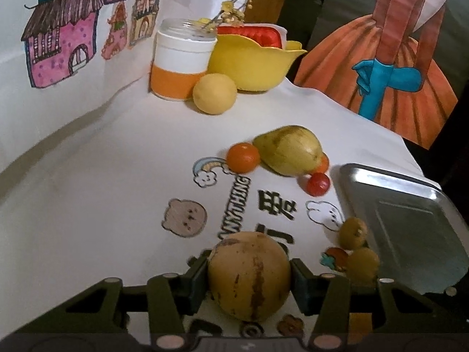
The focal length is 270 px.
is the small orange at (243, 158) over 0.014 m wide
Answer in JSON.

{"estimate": true}

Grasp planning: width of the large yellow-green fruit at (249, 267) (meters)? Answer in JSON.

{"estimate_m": 0.042}

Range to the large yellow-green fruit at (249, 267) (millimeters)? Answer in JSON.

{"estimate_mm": 125}

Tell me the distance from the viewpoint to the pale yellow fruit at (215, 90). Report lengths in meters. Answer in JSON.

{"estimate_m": 0.316}

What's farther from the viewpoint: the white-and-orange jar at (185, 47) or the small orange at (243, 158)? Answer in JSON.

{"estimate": "white-and-orange jar"}

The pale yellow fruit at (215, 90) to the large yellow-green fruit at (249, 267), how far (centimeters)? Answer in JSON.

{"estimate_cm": 25.8}

